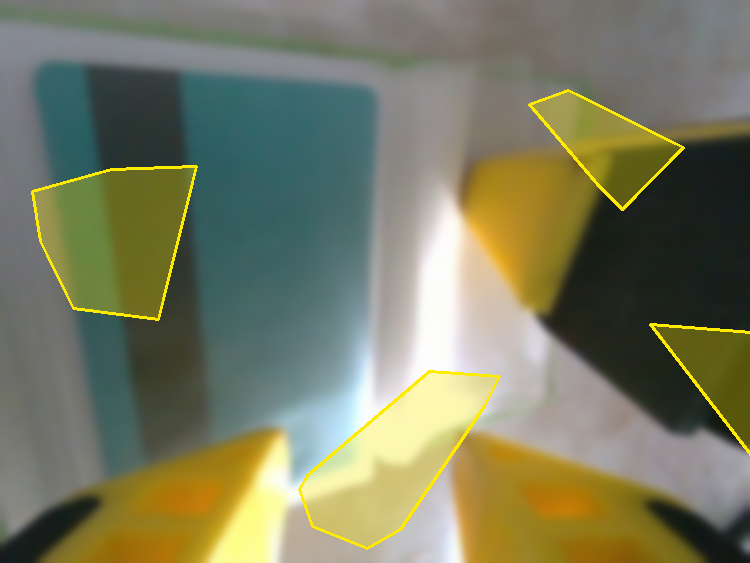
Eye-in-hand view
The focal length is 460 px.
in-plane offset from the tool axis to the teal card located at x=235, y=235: 27 mm to the left, then 41 mm up
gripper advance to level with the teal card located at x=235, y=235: 17 mm
